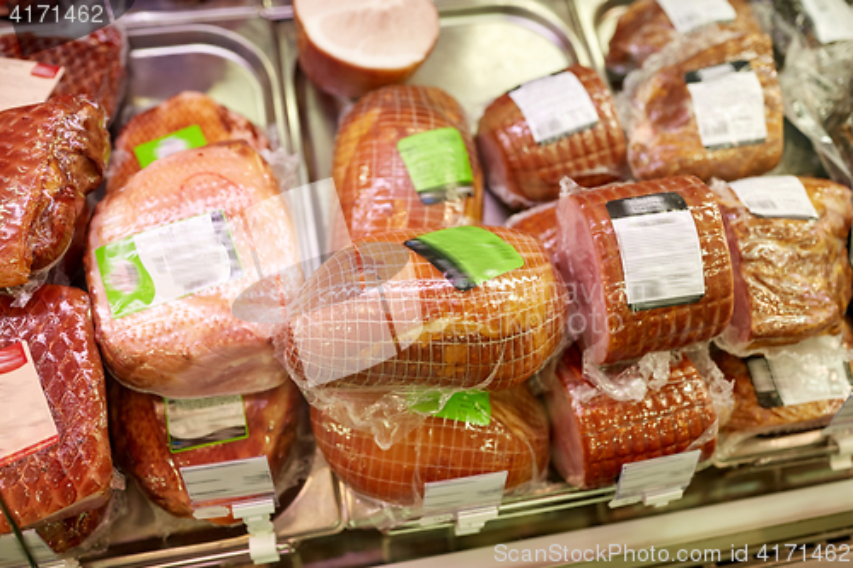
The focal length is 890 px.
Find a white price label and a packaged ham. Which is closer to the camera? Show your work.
White price label: at (555, 106), depth ≈ 75.0 cm
Packaged ham: at (191, 273), depth ≈ 60.8 cm
Comparison: 60.8 < 75.0
Answer: packaged ham
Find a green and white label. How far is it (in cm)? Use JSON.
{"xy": [168, 263], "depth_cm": 60.8}
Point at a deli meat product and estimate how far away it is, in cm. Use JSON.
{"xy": [427, 312], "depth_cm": 56.8}
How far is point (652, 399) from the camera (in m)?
0.662
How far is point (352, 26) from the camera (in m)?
0.791
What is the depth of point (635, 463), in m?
0.655
